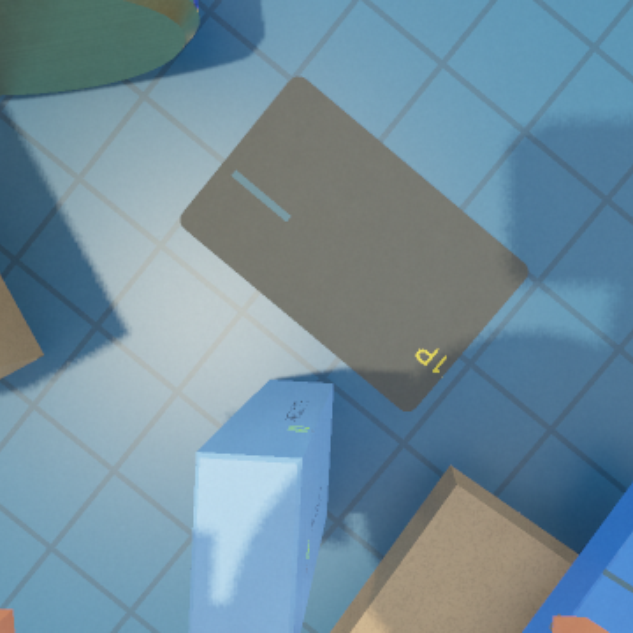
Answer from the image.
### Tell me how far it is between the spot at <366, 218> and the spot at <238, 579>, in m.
0.116 m

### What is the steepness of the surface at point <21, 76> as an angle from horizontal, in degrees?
90 degrees

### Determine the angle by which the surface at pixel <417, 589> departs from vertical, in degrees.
90 degrees

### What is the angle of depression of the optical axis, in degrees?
84 degrees

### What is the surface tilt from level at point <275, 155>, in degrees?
0 degrees

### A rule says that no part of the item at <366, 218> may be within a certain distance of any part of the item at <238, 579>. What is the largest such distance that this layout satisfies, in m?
0.006 m

